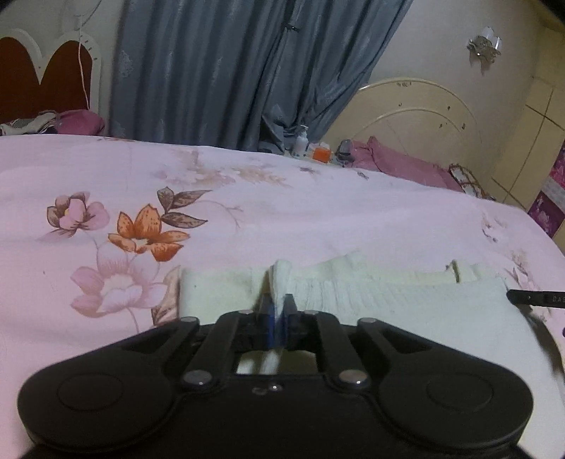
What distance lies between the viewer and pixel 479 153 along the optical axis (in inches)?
68.75

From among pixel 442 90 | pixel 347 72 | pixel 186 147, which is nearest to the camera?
pixel 186 147

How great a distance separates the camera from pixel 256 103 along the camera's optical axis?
1.206 metres

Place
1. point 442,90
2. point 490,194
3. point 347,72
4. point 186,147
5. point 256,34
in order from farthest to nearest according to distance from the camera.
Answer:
point 490,194, point 442,90, point 347,72, point 256,34, point 186,147

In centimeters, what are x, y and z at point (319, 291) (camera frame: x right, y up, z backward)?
(2.8, -3.3, -16.3)

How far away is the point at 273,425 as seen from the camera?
0.045 m

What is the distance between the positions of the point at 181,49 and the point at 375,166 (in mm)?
1235

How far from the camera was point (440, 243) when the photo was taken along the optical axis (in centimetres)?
28.5

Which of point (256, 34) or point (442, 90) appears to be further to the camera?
point (442, 90)

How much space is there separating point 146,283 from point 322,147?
1376 mm

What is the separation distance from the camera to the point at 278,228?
211 mm

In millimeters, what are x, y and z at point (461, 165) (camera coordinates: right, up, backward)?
(1616, 644, -1795)

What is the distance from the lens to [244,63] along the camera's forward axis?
1.048m

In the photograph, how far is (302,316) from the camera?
10.9cm

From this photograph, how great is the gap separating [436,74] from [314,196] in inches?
70.90

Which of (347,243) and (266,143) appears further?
(266,143)

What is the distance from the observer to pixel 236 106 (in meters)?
1.188

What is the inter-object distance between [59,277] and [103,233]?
44 mm

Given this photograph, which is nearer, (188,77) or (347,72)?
(188,77)

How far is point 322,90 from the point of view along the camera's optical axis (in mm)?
1241

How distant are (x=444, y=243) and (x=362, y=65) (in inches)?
52.17

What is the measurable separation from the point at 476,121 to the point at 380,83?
3.540 ft

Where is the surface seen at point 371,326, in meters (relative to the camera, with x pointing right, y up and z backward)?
(0.036, -0.033, -0.092)
